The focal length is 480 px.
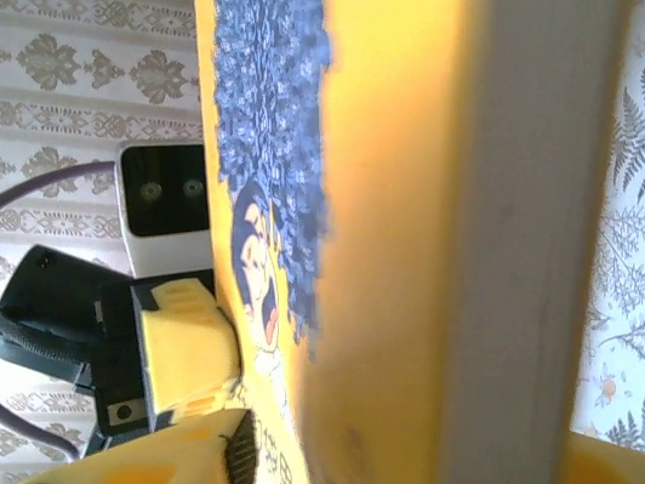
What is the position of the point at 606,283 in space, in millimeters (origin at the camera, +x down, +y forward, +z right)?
(33, 368, 229)

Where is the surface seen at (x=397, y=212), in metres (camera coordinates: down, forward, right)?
(-0.003, 0.053, 0.008)

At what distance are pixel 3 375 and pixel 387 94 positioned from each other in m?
0.81

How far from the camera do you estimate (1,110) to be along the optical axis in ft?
2.03

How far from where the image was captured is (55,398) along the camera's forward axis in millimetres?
708

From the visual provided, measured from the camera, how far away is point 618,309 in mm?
352

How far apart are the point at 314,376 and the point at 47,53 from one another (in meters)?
0.68

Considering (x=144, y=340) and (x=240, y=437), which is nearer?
(x=240, y=437)

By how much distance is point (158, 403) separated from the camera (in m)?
0.15

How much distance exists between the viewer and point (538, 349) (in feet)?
0.16

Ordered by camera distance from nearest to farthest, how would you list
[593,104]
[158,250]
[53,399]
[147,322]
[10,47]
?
[593,104], [147,322], [158,250], [10,47], [53,399]

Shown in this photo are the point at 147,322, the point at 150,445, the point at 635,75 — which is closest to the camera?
the point at 150,445

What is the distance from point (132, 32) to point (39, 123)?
16.9 centimetres

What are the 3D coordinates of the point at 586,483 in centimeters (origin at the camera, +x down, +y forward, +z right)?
(3.7, 6.9, 4.0)

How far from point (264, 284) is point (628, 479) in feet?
0.24

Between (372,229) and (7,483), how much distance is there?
3.054 ft

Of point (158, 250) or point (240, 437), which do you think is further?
point (158, 250)

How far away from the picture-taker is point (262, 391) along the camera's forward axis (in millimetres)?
118

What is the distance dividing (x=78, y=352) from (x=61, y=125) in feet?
1.54

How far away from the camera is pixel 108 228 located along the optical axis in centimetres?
66.6

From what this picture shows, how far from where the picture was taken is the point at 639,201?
340mm

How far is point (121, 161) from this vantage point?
8.23 inches

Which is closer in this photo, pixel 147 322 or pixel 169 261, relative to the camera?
pixel 147 322
